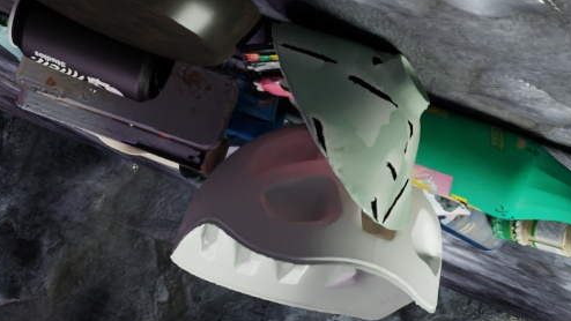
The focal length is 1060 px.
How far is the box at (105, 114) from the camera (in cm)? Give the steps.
Edges: (21, 60), (226, 134)
Physical size ≈ 21.7 cm
Size in pixels = √((226 - 21)² + (134 - 60)²) = 218 px
Distance = focal length · physical size / size in pixels = 1060 · 21.7 / 218 = 105.5 cm
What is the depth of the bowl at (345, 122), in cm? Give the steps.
Edges: (295, 24), (398, 230)
Physical size ≈ 16.4 cm
Size in pixels = √((398 - 295)² + (230 - 24)²) = 230 px
Distance = focal length · physical size / size in pixels = 1060 · 16.4 / 230 = 75.6 cm
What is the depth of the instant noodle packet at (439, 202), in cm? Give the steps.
Edges: (229, 147), (461, 217)
Physical size ≈ 25.6 cm
Size in pixels = √((461 - 229)² + (217 - 147)²) = 242 px
Distance = focal length · physical size / size in pixels = 1060 · 25.6 / 242 = 112.1 cm
